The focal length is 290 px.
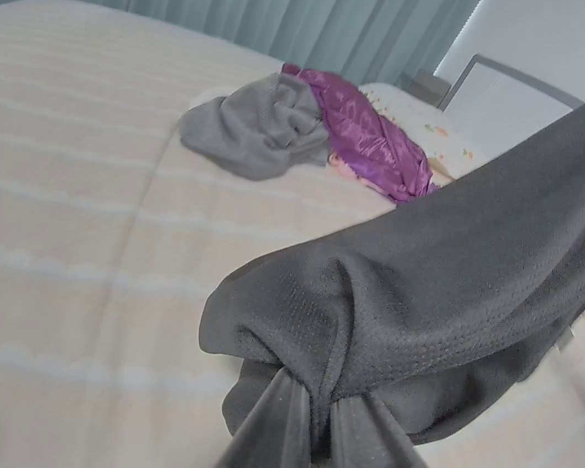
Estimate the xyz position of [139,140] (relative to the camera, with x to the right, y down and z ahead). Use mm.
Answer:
(-198, -117, 338)

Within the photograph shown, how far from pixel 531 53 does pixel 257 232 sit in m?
1.31

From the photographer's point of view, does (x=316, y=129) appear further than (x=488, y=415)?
Yes

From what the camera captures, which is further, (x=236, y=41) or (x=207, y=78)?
(x=236, y=41)

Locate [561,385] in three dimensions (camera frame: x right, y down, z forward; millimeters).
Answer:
(401, 239, 293)

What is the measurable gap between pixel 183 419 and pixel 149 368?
0.04 meters

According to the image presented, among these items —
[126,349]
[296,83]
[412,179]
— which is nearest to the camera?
[126,349]

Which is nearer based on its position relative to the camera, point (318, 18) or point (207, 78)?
point (207, 78)

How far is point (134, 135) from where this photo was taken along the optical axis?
340mm

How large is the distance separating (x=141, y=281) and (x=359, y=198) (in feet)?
1.12

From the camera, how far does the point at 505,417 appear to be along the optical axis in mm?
231

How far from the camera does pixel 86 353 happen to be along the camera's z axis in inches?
6.40

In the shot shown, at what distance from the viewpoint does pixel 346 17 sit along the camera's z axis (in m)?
1.23

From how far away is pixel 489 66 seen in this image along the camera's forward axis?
38.49 inches

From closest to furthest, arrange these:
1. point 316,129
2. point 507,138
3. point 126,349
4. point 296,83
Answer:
point 126,349, point 296,83, point 316,129, point 507,138

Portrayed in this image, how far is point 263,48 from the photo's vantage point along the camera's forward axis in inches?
52.53

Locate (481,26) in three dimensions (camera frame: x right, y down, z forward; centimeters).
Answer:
(95.6, -107.9, 107.3)

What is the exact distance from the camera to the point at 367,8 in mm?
1192

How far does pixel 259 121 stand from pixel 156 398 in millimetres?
325

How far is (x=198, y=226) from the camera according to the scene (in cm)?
27.8

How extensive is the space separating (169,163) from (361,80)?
1.53m

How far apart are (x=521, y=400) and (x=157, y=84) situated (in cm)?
74.9

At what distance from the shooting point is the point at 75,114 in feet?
1.06
